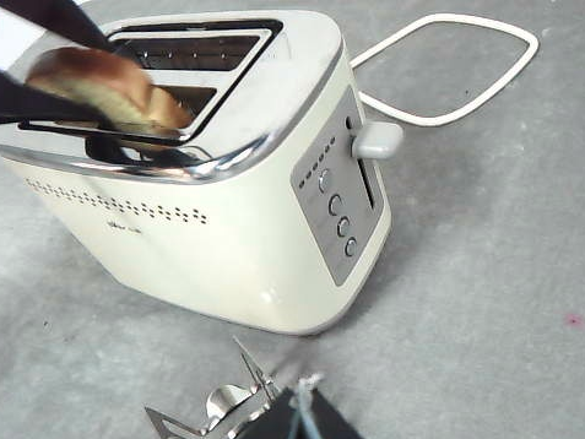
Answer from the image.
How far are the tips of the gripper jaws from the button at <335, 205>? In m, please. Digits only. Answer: 0.233
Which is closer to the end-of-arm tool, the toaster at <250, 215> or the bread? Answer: toaster
